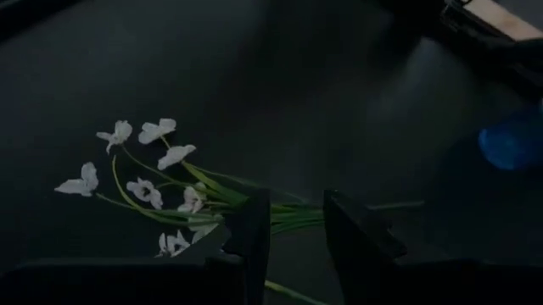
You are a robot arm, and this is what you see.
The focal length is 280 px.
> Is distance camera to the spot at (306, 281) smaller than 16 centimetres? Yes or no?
No
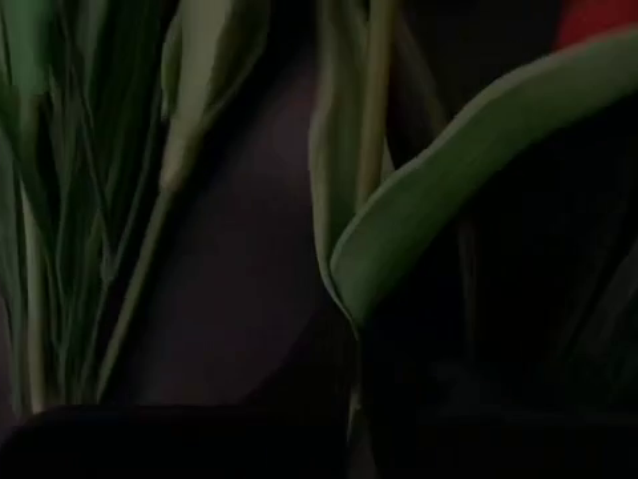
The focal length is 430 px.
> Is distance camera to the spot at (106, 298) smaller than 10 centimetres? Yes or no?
No
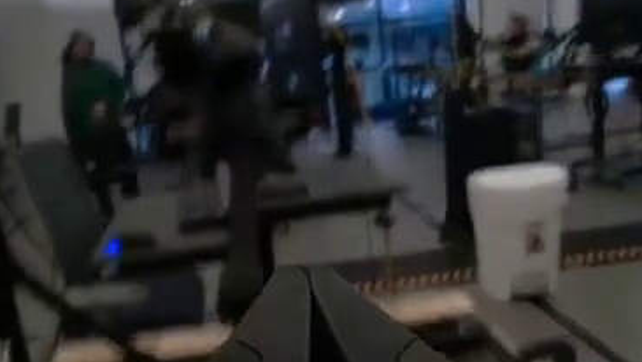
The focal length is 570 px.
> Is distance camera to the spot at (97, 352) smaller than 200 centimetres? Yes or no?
Yes
